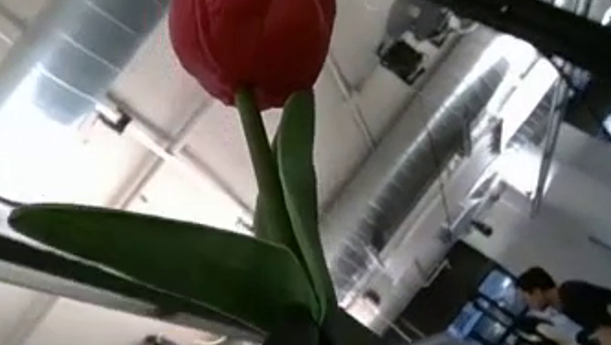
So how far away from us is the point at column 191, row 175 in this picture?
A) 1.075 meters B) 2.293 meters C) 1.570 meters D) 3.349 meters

D)

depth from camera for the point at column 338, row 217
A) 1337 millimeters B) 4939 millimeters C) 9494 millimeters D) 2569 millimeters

B)

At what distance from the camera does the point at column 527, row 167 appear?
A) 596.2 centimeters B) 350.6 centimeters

A)

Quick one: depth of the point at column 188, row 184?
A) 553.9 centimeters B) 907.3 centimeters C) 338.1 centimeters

C)

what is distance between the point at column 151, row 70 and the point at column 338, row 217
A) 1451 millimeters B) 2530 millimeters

B)

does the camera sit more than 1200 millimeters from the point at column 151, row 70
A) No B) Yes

B)

